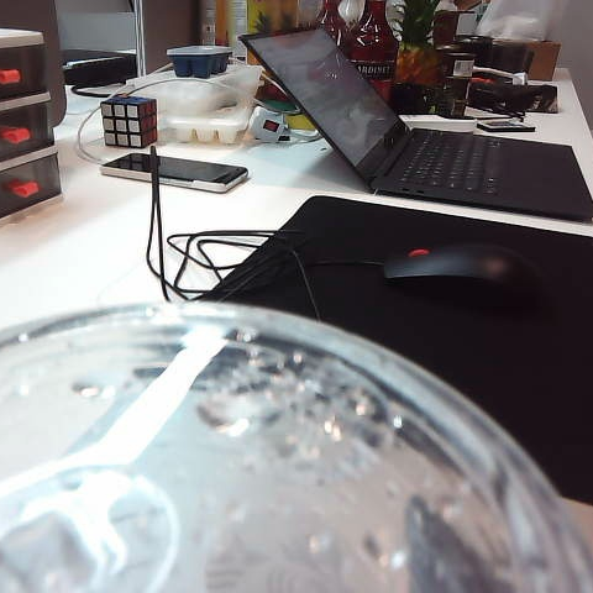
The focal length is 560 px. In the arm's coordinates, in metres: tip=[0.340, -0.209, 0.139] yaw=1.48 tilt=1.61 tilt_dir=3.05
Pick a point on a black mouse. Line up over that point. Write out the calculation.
Black mouse: pixel (461, 264)
Spot straight below the gripper: below the image
Offset right in the image: about 0.160 m
Offset up in the image: about 0.297 m
Image right, in the arm's axes = (cos(yaw), sin(yaw)) = (cos(1.48), sin(1.48)) = (0.091, 0.996)
Image up, in the arm's axes = (-sin(yaw), cos(yaw)) = (-0.996, 0.091)
Move = offset right * image right + offset up * image up = 0.160 * (0.091, 0.996) + 0.297 * (-0.996, 0.091) = (-0.281, 0.186) m
Target = tip + move = (0.340, -0.209) + (-0.281, 0.186) = (0.059, -0.023) m
Length of the move = sqrt((-0.281)^2 + 0.186^2) = 0.337 m
Lined up to begin with (within 0.02 m)? 0.337 >= 0.02, so no
